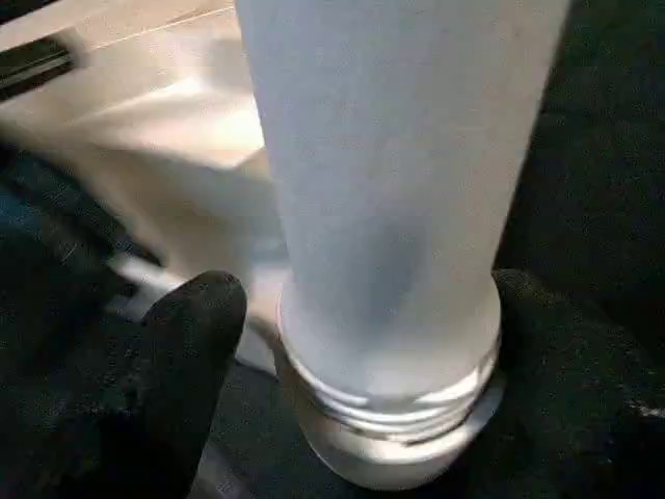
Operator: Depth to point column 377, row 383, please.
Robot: 7.4 cm
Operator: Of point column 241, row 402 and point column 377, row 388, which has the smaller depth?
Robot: point column 377, row 388
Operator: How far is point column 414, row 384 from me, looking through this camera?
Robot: 7.5 cm
